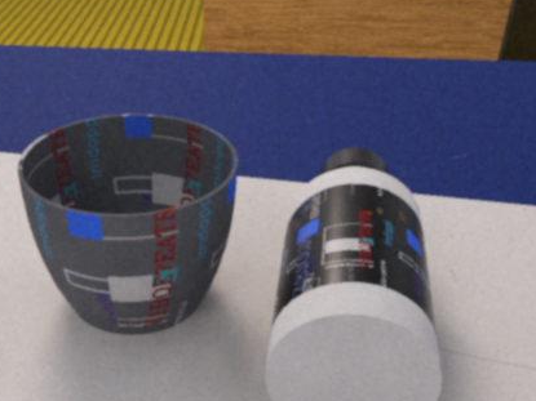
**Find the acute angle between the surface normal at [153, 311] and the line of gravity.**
72°

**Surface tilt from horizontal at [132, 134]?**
88°

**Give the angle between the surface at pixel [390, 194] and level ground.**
24°

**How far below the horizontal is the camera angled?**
30°

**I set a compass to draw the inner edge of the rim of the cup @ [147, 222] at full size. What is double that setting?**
0.075 metres

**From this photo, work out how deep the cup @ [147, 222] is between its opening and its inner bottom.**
0.057 metres

